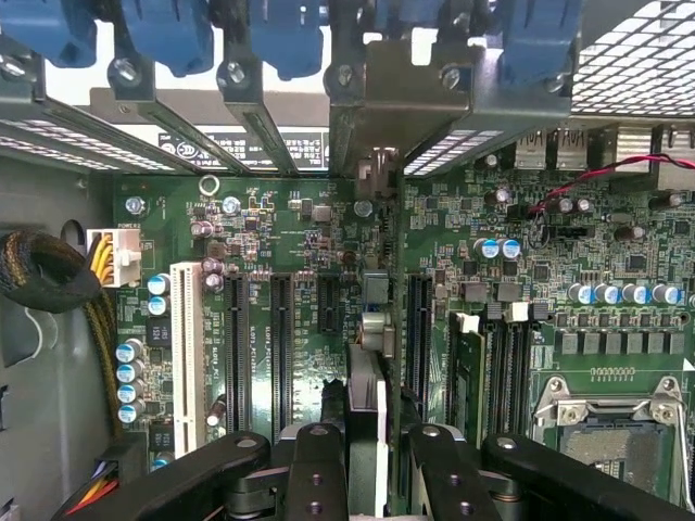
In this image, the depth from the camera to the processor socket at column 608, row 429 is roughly 0.202 m.
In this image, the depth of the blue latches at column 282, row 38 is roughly 0.070 m.
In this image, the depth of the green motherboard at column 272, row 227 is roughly 0.190 m.
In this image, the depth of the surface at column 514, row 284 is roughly 0.194 m.
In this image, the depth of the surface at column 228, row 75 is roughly 0.080 m.
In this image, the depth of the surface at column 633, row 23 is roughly 0.088 m.
